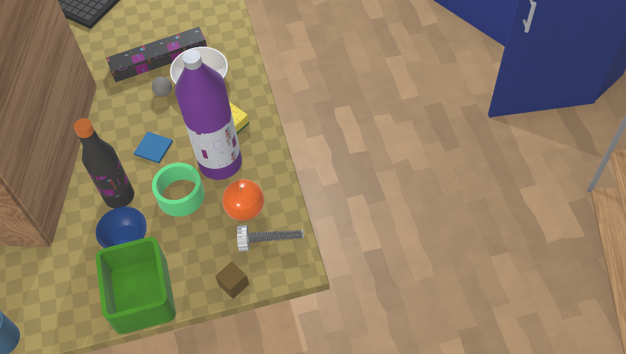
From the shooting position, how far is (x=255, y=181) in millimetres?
1443

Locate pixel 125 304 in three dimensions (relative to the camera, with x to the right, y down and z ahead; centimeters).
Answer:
(-33.5, 22.8, 131.2)

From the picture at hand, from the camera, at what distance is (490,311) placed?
196.2 centimetres

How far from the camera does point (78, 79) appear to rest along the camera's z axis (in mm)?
1495

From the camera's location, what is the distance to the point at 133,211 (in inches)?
54.46

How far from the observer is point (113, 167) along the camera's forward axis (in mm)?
1327

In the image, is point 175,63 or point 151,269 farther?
point 175,63

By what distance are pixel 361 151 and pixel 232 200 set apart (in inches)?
38.35

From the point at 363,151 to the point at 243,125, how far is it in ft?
2.669

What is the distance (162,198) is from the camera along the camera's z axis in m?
1.375

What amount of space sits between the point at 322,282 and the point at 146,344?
83.0cm

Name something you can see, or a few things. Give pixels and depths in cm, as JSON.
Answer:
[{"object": "box", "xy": [153, 54], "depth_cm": 159.1}, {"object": "bowl", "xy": [120, 226], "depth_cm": 139.7}]

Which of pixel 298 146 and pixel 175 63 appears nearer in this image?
pixel 175 63

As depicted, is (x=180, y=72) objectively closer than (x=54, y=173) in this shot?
No

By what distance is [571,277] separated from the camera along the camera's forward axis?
200.4cm

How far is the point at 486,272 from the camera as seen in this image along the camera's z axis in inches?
79.69

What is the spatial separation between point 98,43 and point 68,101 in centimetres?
26.7

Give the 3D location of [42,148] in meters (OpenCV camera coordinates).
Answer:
(-0.494, -0.052, 1.337)
